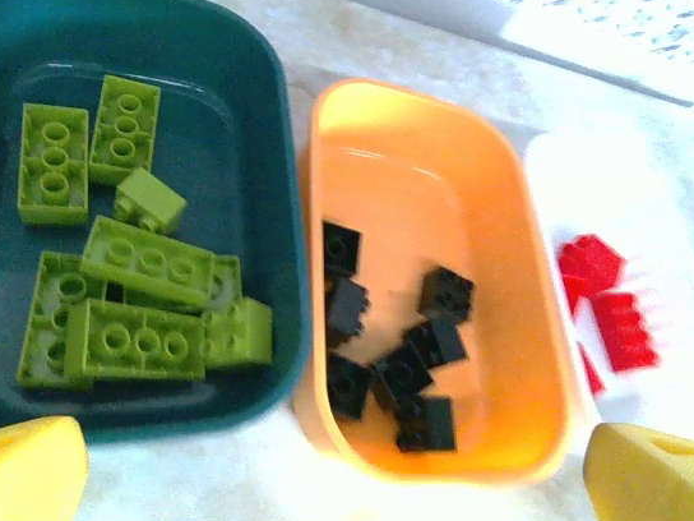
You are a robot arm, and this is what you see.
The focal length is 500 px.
Input: What is the depth value of point (133,450), in m?
Output: 0.248
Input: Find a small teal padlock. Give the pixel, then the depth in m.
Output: Not visible.
Input: Point to the orange tub.
Output: (531,312)
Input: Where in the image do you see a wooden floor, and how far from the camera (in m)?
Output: No wooden floor in view.
